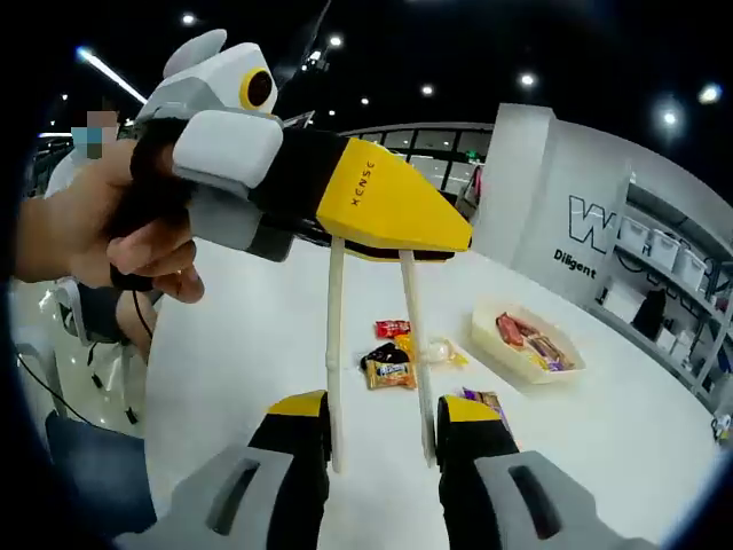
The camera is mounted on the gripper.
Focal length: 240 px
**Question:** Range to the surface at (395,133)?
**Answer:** ~4.23 meters

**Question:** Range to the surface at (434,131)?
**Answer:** ~3.60 meters

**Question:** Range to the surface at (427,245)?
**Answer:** ~0.07 meters

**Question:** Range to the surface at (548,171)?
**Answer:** ~2.01 meters

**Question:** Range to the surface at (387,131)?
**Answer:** ~4.36 meters

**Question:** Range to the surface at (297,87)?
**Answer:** ~3.13 meters

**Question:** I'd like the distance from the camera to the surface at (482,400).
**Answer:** ~0.18 meters

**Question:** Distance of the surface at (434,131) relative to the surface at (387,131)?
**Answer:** ~1.23 meters

